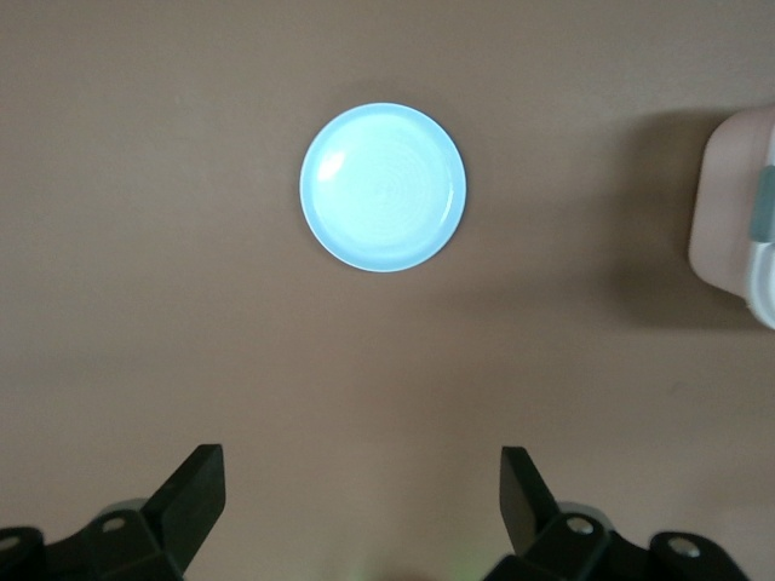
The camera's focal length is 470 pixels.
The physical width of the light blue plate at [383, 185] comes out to 19 cm.
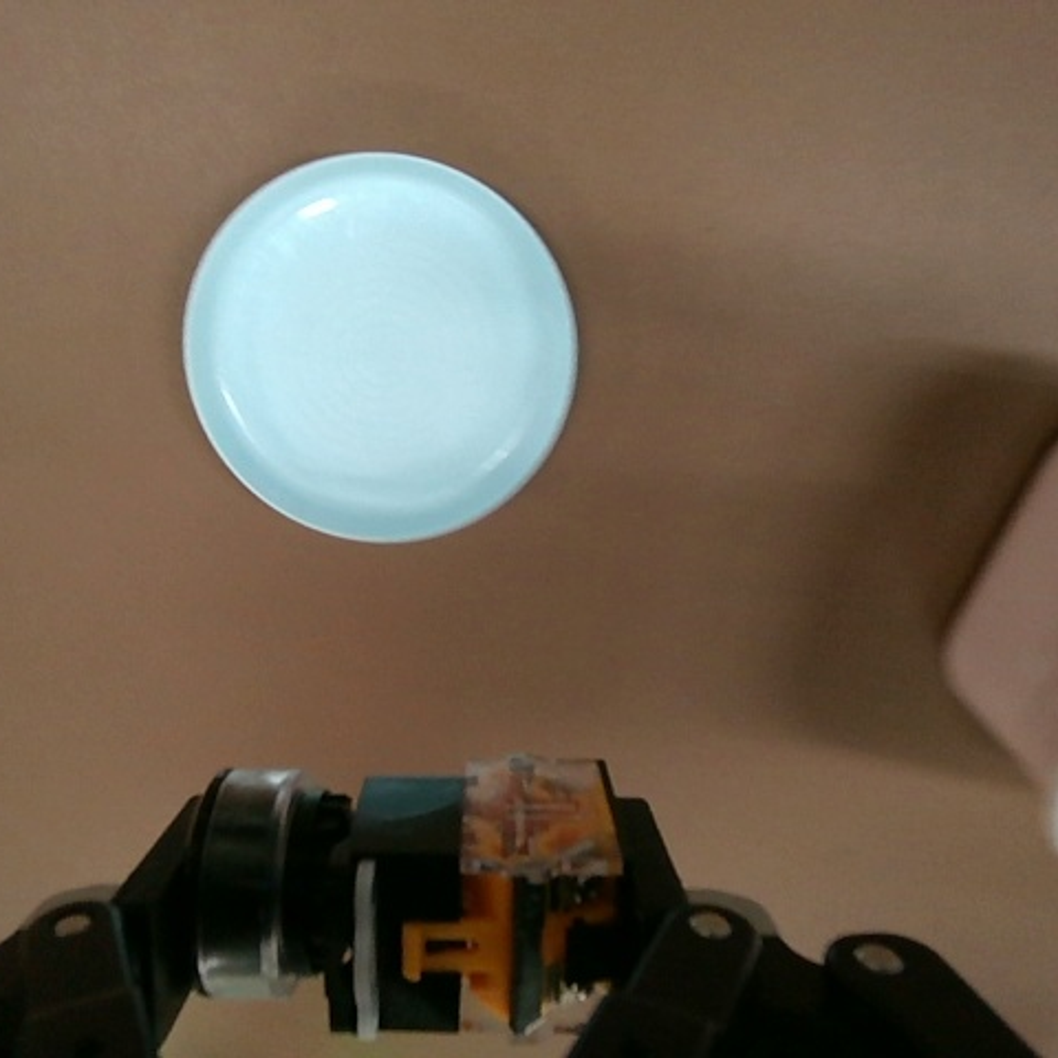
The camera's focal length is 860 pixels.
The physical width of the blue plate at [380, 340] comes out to 19 cm.
